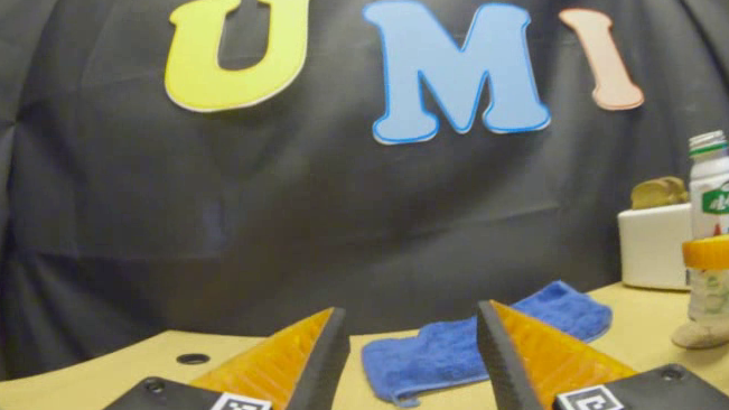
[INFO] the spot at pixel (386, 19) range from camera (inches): 24.8
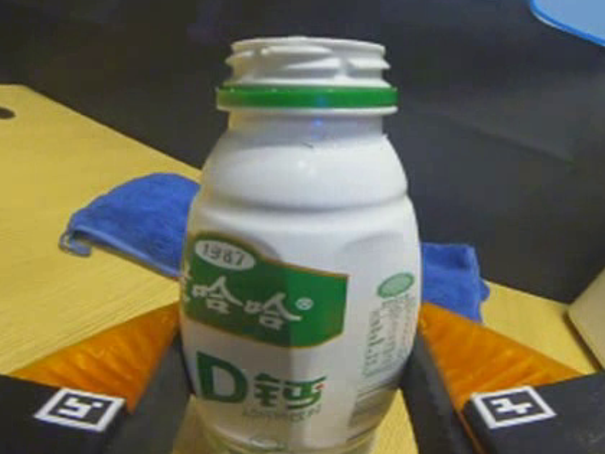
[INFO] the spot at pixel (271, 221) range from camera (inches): 3.5
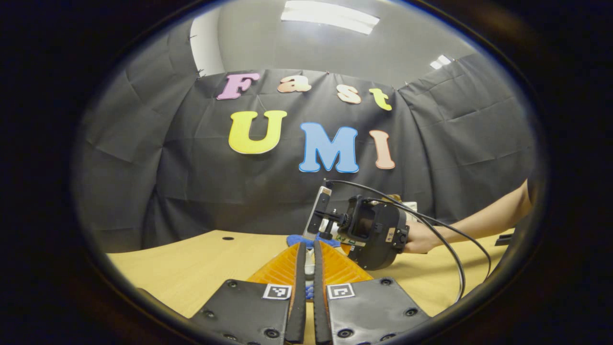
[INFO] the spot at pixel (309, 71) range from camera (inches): 40.2
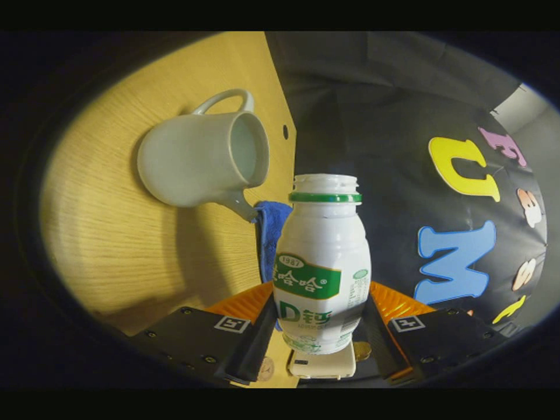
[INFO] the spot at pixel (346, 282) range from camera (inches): 3.2
